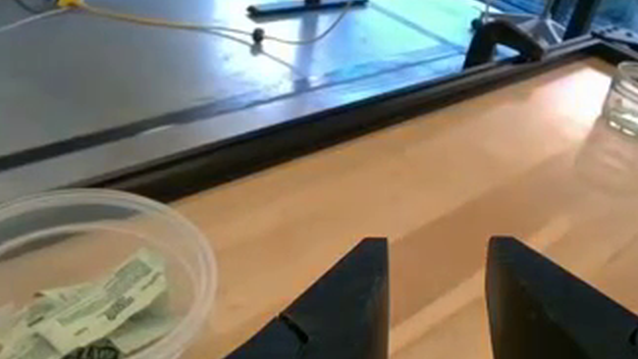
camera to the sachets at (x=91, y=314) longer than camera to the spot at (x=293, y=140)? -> no
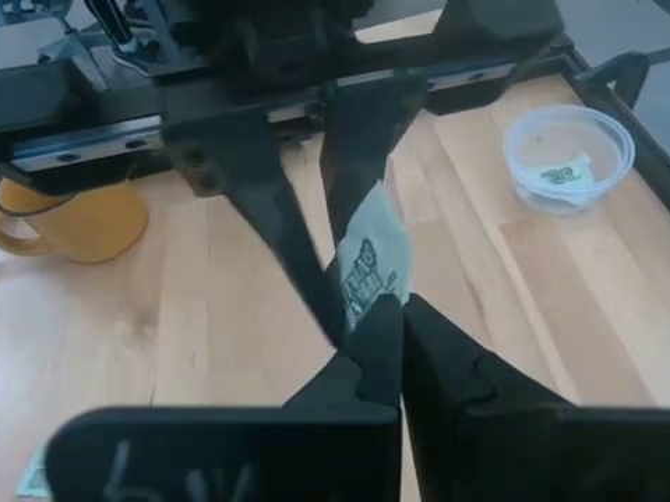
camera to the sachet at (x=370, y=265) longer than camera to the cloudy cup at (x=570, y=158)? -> no
